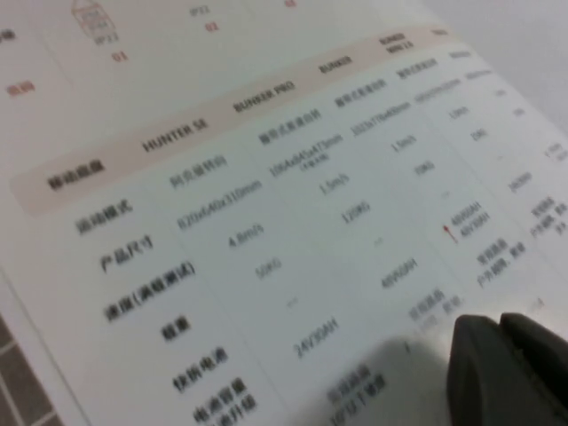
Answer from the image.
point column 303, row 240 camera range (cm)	14.5
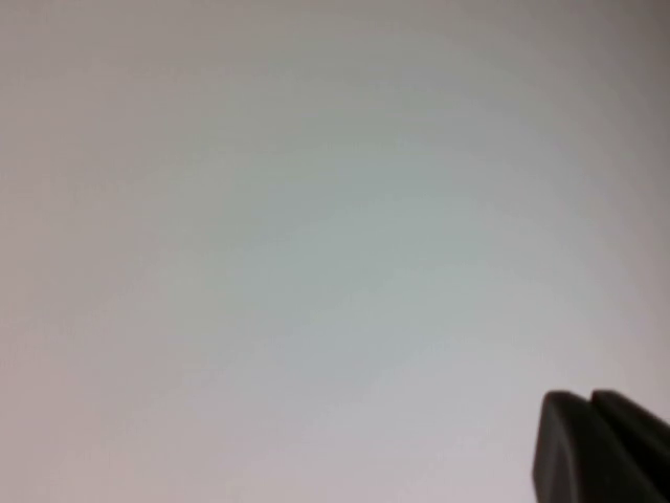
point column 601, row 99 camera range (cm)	61.7
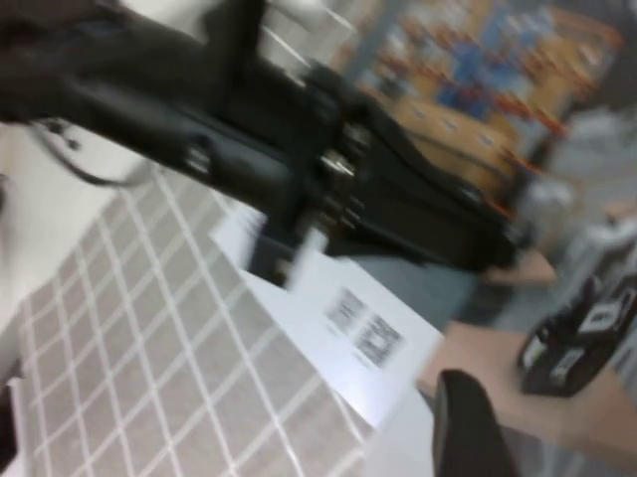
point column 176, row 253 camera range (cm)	45.3
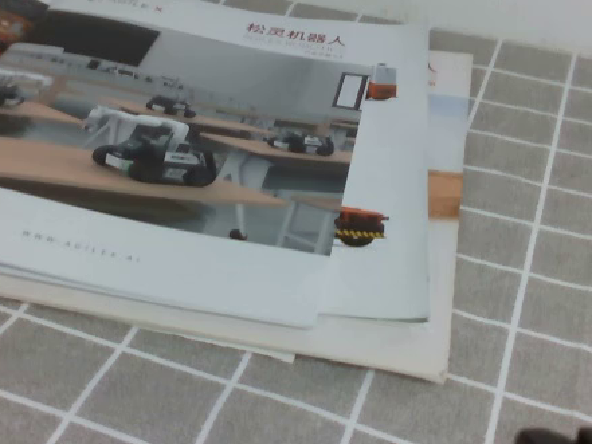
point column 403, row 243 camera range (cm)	37.6
